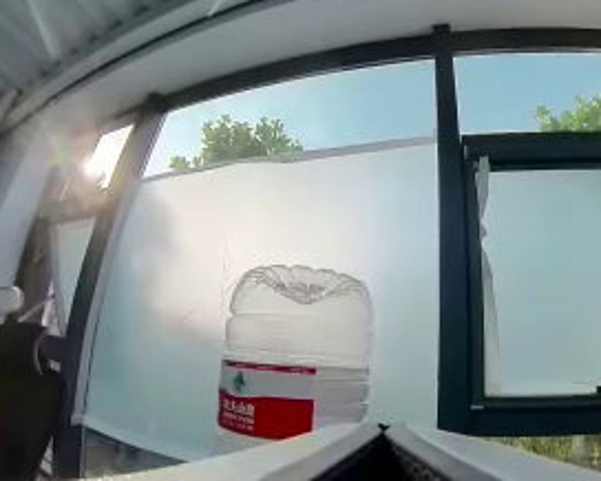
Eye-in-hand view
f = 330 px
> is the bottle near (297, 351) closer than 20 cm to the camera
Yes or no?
no
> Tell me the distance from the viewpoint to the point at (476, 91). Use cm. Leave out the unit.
114.2
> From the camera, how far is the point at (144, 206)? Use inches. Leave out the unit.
68.3
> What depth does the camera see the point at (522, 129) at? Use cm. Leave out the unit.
99.7
